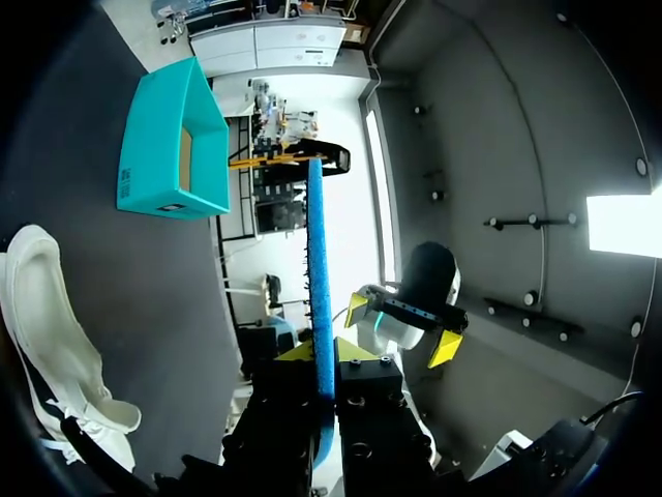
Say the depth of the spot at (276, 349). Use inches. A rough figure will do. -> The spot at (276, 349) sits about 81 in away.
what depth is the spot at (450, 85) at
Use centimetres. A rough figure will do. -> 195 cm, roughly.
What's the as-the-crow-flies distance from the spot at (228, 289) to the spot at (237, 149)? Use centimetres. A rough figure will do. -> 195 cm
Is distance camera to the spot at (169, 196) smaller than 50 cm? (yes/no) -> Yes.
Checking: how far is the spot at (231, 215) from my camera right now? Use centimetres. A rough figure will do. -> Looks like 286 cm.
